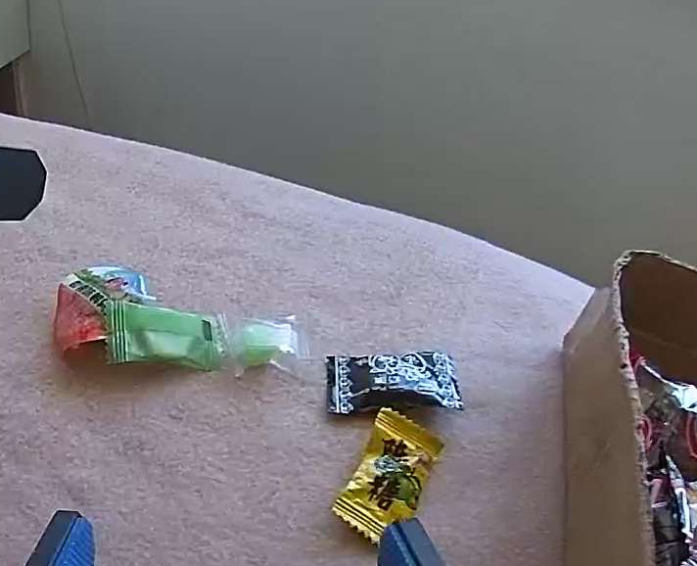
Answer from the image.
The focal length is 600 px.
Query: Give the pixel coordinates of an open cardboard box. If it isn't there, say "unknown".
Result: (600, 442)
